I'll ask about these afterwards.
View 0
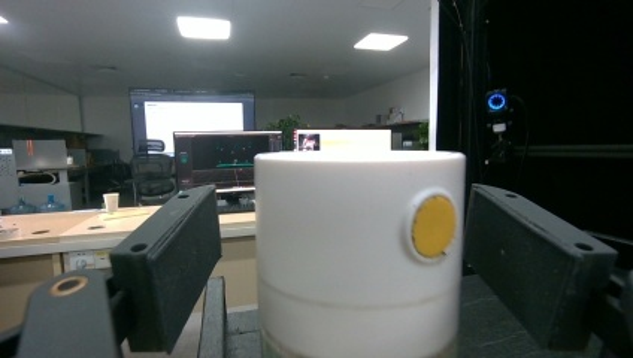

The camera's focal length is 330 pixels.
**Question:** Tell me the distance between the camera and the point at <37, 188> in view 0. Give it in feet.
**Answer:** 11.1 ft.

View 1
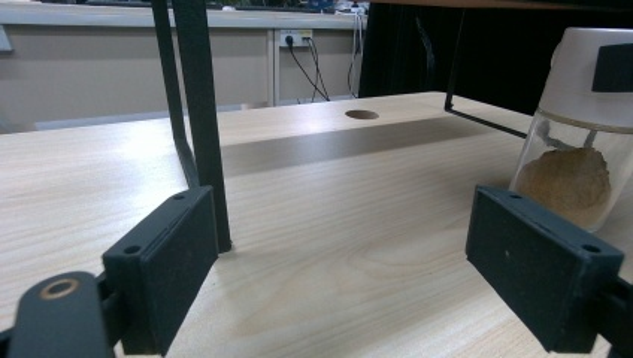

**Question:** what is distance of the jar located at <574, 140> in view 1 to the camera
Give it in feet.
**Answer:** 0.5 ft.

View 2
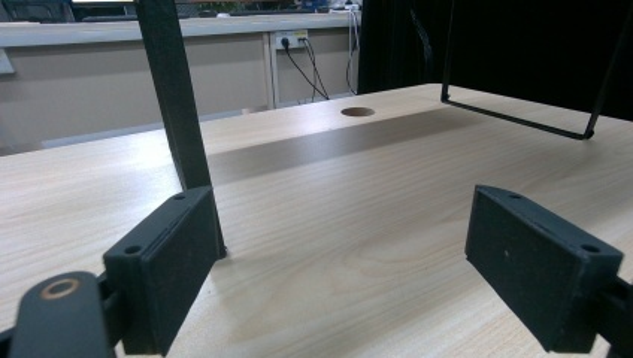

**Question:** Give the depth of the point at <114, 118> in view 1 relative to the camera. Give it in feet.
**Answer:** 4.0 ft.

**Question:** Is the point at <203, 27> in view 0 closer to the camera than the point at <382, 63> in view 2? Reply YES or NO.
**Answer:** NO.

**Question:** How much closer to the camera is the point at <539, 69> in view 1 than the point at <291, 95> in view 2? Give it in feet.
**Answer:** 2.3 ft.

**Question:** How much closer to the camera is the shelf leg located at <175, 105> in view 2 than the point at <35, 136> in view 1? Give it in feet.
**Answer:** 0.5 ft.

